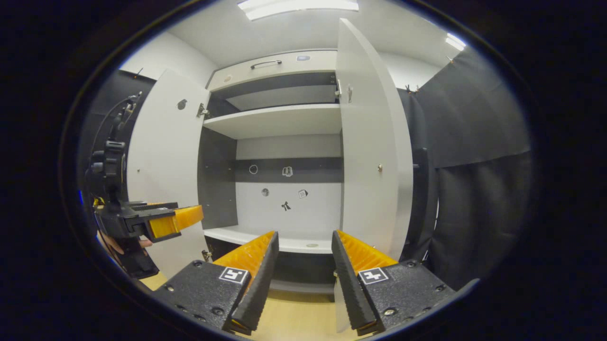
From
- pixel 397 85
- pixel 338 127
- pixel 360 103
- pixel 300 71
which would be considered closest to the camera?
pixel 360 103

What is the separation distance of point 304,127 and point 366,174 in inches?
15.80

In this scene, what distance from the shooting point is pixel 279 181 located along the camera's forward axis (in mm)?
678

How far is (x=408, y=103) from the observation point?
2.160 feet

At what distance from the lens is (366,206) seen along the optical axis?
0.567 feet

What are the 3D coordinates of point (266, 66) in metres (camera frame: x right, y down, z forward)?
(-0.134, -0.436, 0.396)

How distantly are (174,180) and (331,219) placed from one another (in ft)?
2.10

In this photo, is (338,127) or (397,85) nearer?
(338,127)

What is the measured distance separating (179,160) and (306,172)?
1.668ft

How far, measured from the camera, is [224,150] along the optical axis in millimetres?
605

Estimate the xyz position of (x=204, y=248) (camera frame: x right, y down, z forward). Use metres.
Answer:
(-0.376, 0.318, 0.411)

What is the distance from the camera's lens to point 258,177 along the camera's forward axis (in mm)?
695

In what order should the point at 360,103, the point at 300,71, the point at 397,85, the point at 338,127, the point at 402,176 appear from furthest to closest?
the point at 397,85 > the point at 338,127 > the point at 300,71 > the point at 360,103 > the point at 402,176

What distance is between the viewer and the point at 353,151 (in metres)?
0.26

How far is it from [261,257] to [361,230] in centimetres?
14.2

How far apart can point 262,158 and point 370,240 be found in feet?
2.09

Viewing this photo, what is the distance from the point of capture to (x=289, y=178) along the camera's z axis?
669 mm

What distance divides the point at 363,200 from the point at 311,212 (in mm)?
488

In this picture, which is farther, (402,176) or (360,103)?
(360,103)

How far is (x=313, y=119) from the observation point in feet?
1.45

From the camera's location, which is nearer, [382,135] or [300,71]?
[382,135]

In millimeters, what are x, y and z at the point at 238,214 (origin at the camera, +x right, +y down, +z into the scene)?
(-334, 235, 697)

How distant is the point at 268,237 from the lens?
13.3 cm
